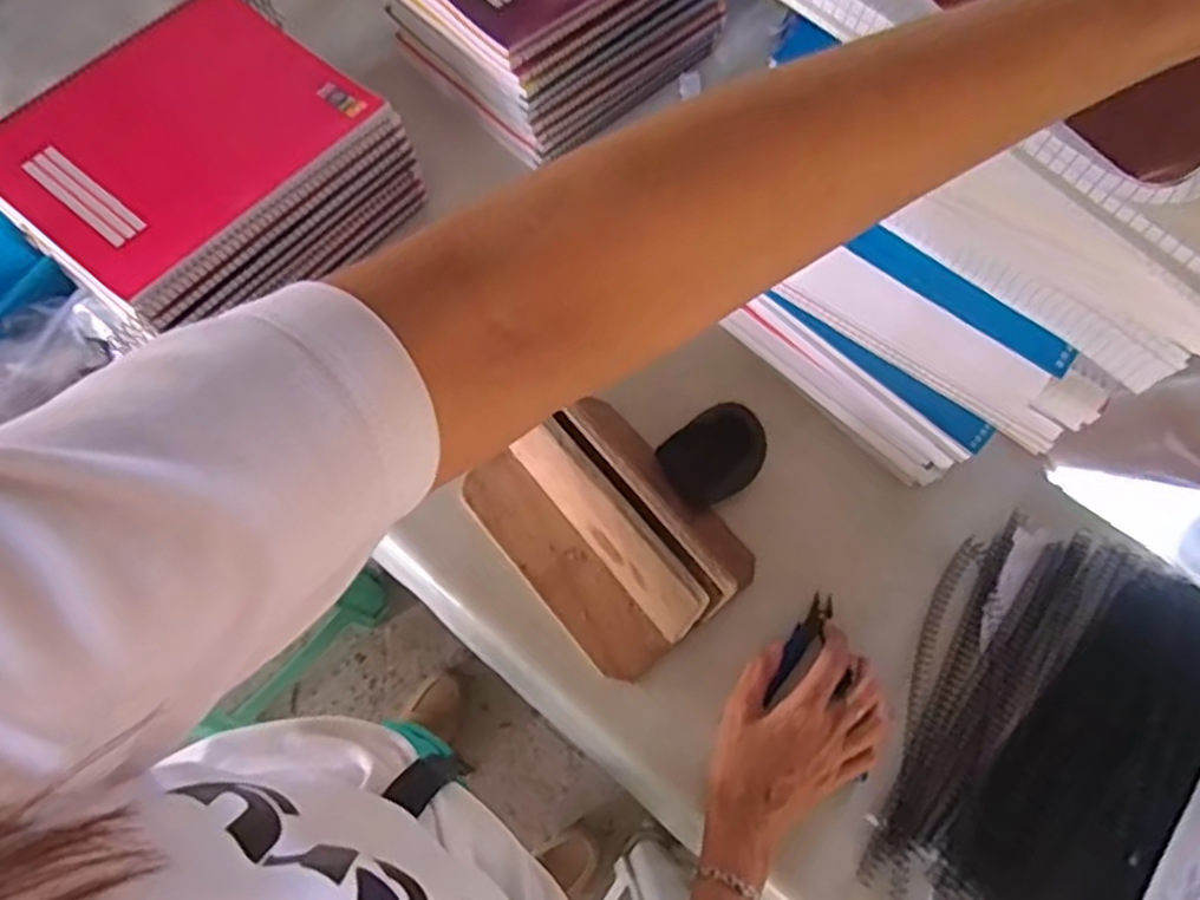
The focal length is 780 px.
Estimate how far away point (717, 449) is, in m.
0.597
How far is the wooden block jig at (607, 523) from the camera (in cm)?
53.5
